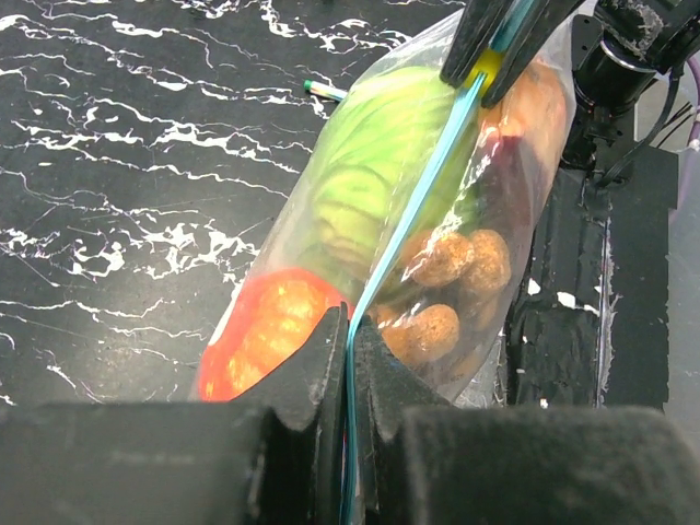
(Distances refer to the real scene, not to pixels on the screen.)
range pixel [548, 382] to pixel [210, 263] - 0.282 m
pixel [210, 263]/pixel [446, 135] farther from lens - pixel [210, 263]
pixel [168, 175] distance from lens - 0.411 m
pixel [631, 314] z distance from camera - 0.381 m
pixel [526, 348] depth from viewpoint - 0.370 m
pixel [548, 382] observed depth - 0.360 m
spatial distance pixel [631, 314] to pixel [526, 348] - 0.095 m
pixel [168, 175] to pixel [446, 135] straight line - 0.318 m
